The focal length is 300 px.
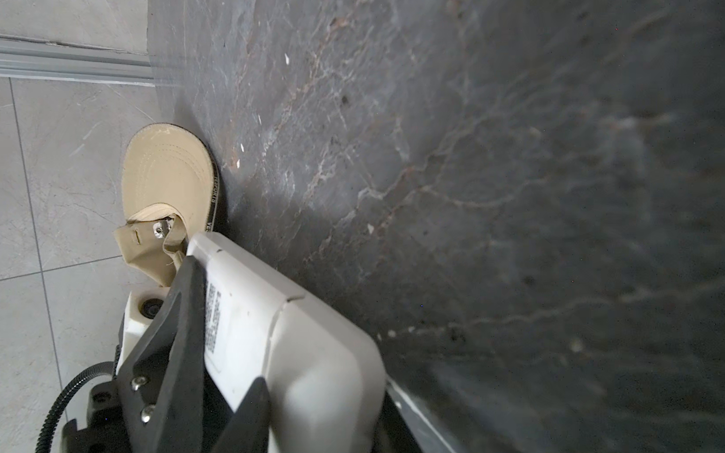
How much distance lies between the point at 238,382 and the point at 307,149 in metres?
0.090

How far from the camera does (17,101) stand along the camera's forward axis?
1.167ft

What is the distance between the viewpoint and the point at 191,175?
0.803 ft

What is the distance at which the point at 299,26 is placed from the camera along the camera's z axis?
0.115 metres

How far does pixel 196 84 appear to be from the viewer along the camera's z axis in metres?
0.233

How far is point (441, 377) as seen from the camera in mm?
93

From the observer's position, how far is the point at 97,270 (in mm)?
381

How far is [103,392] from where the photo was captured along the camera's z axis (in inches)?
5.34

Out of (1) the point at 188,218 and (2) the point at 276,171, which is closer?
(2) the point at 276,171

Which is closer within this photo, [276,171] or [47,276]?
[276,171]

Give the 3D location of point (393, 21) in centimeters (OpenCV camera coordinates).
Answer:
(0.8, -5.3, 8.3)

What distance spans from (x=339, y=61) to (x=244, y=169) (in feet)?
0.353

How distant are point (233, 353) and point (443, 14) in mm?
120

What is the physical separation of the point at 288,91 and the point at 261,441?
122 millimetres

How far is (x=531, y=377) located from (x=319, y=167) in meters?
0.091

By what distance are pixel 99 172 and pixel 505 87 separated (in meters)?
0.551

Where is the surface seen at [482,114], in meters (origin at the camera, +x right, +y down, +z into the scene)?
(0.026, -0.024, 0.071)

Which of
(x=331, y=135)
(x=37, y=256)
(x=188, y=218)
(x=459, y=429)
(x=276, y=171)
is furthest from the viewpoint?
(x=37, y=256)

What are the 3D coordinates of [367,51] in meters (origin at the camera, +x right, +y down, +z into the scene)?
(0.001, -0.050, 0.092)

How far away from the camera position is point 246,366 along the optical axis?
101 mm

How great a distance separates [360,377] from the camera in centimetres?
7.1

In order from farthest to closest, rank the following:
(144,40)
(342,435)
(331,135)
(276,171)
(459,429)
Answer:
(144,40)
(276,171)
(331,135)
(459,429)
(342,435)

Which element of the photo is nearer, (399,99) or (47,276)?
(399,99)
